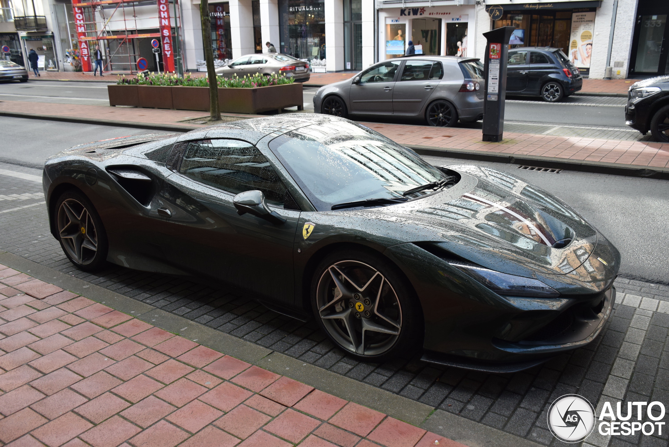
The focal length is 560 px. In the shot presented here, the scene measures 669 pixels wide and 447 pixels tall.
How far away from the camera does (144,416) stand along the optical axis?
2.85 meters

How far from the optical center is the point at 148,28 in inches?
1500

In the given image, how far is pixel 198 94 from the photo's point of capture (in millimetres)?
16797

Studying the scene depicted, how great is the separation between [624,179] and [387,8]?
74.7ft

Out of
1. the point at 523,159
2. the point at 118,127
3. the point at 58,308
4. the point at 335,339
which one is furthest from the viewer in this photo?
the point at 118,127

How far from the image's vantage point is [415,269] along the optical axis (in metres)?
3.01

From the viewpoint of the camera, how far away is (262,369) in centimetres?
327

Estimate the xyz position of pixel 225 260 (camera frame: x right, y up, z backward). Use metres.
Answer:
(-0.75, -0.26, -3.86)

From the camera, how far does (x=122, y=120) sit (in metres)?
15.0

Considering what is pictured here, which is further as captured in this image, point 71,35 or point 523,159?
point 71,35

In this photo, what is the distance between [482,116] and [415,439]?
11.3 meters

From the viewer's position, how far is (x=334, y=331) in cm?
345

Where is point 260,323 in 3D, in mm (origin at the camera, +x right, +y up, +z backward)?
(-521, -707, -3943)

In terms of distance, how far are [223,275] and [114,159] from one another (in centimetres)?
153

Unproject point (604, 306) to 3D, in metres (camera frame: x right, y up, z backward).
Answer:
(1.60, -0.49, -3.30)

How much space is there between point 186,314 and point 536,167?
680 centimetres

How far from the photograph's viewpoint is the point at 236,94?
52.0 ft

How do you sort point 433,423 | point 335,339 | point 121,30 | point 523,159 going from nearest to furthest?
point 433,423 < point 335,339 < point 523,159 < point 121,30

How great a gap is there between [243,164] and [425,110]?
978 centimetres

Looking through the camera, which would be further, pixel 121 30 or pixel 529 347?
pixel 121 30

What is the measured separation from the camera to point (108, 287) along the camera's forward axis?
459cm

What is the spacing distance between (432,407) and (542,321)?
720 millimetres

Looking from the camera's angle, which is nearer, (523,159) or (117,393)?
(117,393)
